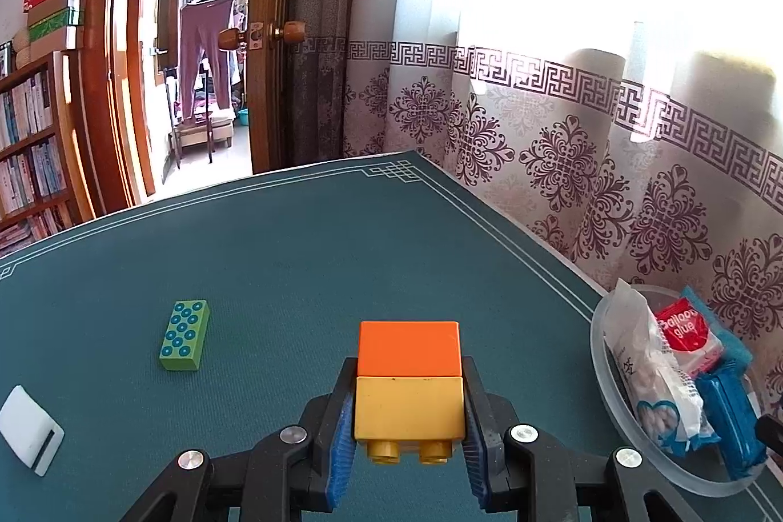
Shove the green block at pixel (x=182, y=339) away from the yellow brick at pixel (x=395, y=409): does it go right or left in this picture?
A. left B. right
A.
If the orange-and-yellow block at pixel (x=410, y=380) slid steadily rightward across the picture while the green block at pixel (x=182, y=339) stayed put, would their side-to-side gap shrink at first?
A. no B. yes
A.
